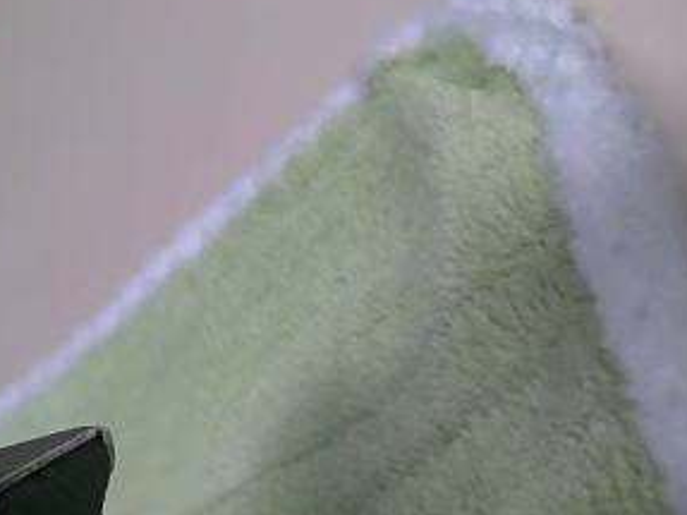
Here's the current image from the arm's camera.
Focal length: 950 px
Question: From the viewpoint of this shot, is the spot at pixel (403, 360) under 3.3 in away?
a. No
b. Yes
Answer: a.

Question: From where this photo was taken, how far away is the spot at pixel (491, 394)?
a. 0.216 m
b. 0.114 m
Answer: b.

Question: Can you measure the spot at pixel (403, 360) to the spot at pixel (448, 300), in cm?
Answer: 1.1 cm

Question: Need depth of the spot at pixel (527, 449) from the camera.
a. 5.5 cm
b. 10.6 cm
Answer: b.

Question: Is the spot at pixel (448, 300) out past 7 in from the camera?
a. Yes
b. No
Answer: b.

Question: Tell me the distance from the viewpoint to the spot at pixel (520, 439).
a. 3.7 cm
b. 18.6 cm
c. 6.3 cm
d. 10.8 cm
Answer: d.

